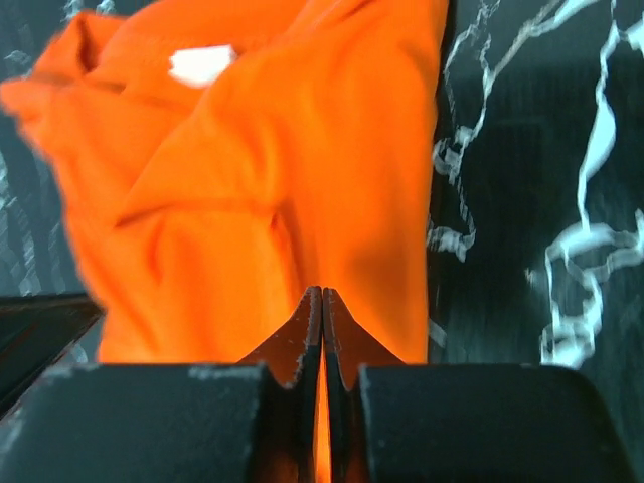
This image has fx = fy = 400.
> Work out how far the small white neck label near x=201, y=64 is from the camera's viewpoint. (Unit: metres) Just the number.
0.166
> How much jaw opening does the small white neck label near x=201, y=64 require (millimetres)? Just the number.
15
